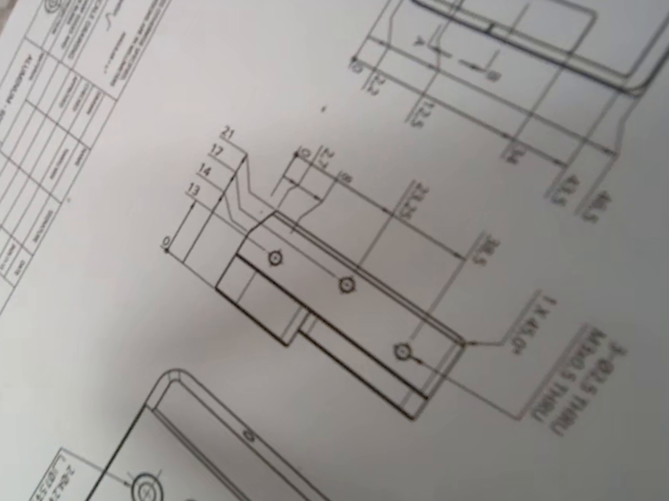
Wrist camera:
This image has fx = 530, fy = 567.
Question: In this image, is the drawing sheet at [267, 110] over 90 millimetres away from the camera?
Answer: yes

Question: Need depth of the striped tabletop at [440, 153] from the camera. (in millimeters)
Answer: striped tabletop not visible

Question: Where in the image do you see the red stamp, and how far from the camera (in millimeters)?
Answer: can't see any red stamp

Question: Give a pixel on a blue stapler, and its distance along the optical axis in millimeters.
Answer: not visible

